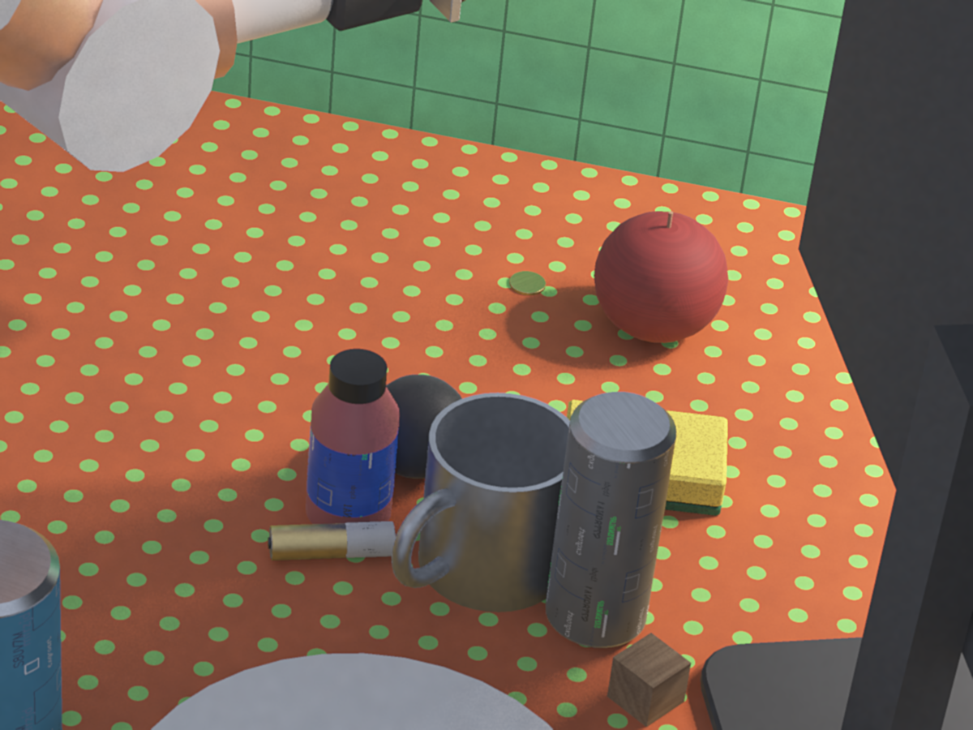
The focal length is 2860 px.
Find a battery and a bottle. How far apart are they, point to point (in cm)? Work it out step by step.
Battery: at (331, 540), depth ≈ 149.8 cm
Bottle: at (353, 443), depth ≈ 148.1 cm
Gap in the image plane ≈ 5.3 cm
Depth gap = 149.8 - 148.1 = 1.7 cm
Distance = sqrt(gap in the image plane^2 + depth gap^2) = sqrt(5.3^2 + 1.7^2) = 5.6 cm
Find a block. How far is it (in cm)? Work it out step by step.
Pixel: (649, 679)
Edges: (617, 654), (680, 703)
Apparent size = sqrt((680 - 617)^2 + (703 - 654)^2) = 80 px
True size ≈ 4.2 cm
Depth = focal length * true size / apparent size = 2860 * 4.2 / 80 = 150.2 cm
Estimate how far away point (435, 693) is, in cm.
141.6
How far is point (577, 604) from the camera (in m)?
1.454
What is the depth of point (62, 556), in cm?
149.4
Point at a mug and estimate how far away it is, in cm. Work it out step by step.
Pixel: (481, 521)
Edges: (465, 606), (493, 393)
Apparent size = sqrt((493 - 465)^2 + (606 - 393)^2) = 215 px
True size ≈ 11.2 cm
Depth = focal length * true size / apparent size = 2860 * 11.2 / 215 = 149.0 cm
